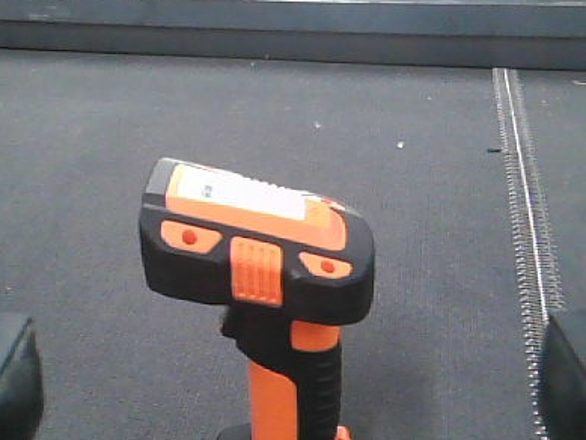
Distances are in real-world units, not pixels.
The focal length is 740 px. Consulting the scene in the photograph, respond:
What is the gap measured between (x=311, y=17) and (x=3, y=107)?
0.367m

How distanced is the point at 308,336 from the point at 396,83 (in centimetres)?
55.6

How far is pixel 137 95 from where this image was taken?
83.4 cm

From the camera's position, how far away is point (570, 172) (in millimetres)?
662

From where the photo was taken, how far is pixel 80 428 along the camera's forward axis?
41.2 cm

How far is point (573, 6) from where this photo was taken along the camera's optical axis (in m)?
0.814

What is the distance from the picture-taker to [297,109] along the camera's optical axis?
791mm

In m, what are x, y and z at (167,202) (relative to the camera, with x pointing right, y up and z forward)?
(-0.050, 0.007, 0.298)

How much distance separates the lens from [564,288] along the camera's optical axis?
0.531 metres

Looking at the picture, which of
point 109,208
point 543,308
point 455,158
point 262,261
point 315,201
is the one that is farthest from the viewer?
point 455,158

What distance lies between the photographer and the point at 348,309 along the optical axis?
0.303 m

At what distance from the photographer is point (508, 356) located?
47.9cm

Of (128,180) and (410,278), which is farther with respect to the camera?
(128,180)

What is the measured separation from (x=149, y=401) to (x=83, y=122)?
0.409 m

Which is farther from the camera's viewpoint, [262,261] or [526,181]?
[526,181]

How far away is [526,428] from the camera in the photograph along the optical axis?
433 mm

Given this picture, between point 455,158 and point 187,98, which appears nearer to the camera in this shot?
point 455,158

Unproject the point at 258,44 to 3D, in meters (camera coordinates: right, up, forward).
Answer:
(-0.044, 0.218, 0.910)

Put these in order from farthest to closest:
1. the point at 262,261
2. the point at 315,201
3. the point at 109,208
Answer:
the point at 109,208 > the point at 315,201 > the point at 262,261

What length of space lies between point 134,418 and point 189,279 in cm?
18.0

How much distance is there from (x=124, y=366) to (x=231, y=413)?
0.076 meters

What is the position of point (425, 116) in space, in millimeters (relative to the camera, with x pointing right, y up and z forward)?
(137, 107, 766)

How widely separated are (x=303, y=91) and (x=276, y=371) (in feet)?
1.733
